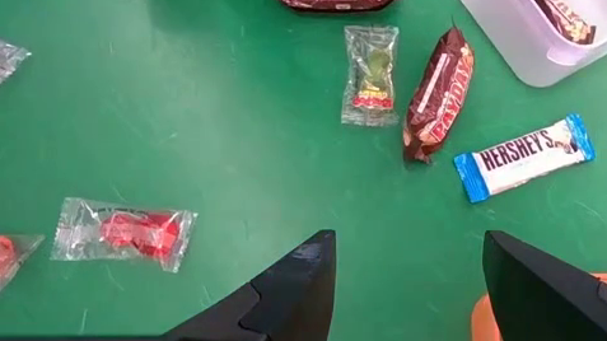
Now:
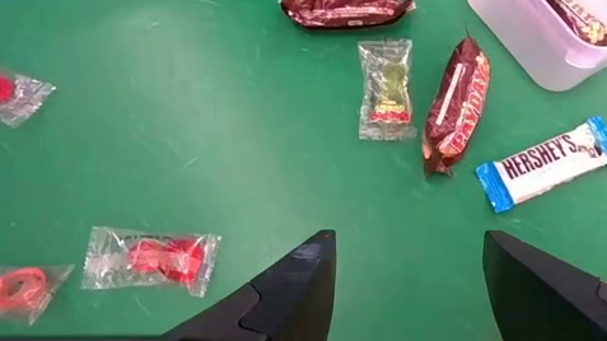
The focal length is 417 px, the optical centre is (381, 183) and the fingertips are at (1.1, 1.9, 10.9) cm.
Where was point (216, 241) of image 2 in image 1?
[193, 217]
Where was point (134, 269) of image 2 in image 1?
[106, 241]
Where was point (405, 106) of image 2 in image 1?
[388, 92]
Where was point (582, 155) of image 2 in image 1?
[558, 151]
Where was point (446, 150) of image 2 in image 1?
[426, 138]
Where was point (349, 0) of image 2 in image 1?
out of view
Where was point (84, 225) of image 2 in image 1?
[56, 195]
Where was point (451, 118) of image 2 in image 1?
[432, 107]
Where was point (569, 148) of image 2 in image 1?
[546, 143]
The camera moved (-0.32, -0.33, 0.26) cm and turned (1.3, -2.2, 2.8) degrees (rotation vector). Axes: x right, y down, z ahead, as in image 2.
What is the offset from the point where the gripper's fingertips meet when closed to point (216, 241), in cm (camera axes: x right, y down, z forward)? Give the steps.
In image 1: (193, 217)
Lens distortion: small
Without the rotation = (193, 217) rotated by (-1.3, 2.2, -2.8) degrees = (214, 235)
Parallax in y = 235 − 241 = -6 px, too small to triangulate
Depth ≈ 25.8 cm
Right of the camera = (x − centre x) × depth ÷ focal length = (216 − 381) × 25.8 ÷ 417 = -10.2 cm
Down from the camera = (y − centre y) × depth ÷ focal length = (241 − 183) × 25.8 ÷ 417 = 3.6 cm
From the fingertips = (right, down, depth) − fingertips = (-10.2, 3.6, 25.8) − (1.1, 1.9, 10.9) = (-11.3, 1.7, 14.9) cm
Between the fingers? no
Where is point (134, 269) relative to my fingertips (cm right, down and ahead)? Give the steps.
In image 1: (106, 241)
Lens distortion: small
Without the rotation = (106, 241) rotated by (-1.3, 2.2, -2.8) degrees = (131, 262)
Parallax in y = 262 − 269 = -7 px, too small to triangulate
Depth ≈ 25.2 cm
Right of the camera ≈ -15.1 cm
Down from the camera ≈ 5.3 cm
From the fingertips = (right, down, depth) − fingertips = (-15.1, 5.3, 25.2) − (1.1, 1.9, 10.9) = (-16.2, 3.4, 14.3) cm
Between the fingers? no
